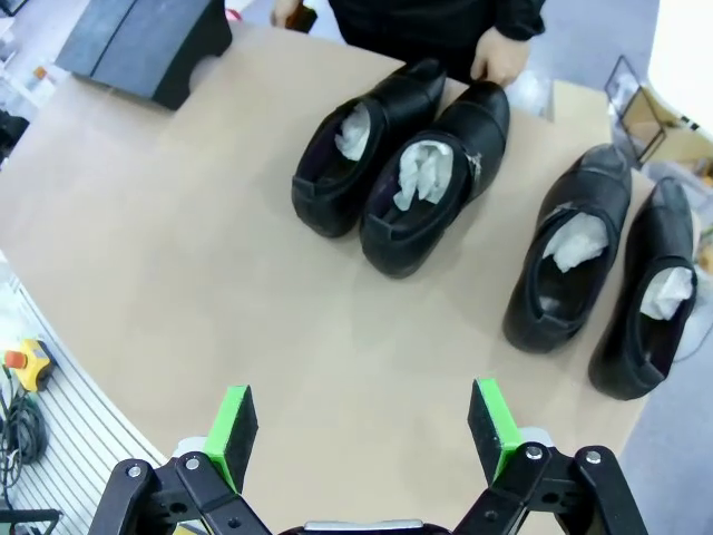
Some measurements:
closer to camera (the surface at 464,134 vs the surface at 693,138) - the surface at 464,134
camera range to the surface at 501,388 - 37.7 centimeters
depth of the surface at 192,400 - 42.8 centimeters
